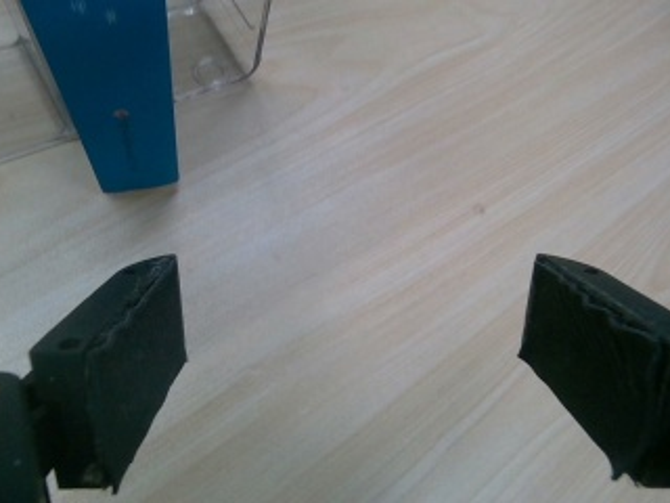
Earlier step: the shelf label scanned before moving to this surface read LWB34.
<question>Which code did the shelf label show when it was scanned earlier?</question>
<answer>LWB34</answer>
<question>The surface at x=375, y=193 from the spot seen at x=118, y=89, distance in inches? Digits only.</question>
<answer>4.5</answer>
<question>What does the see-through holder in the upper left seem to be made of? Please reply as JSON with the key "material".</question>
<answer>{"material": "clear plastic"}</answer>
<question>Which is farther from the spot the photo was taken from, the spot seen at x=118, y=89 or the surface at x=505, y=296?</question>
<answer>surface at x=505, y=296</answer>
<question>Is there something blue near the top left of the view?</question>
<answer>Yes, there is a blue object at the top left.</answer>
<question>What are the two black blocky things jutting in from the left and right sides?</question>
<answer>The gripper's fingers</answer>
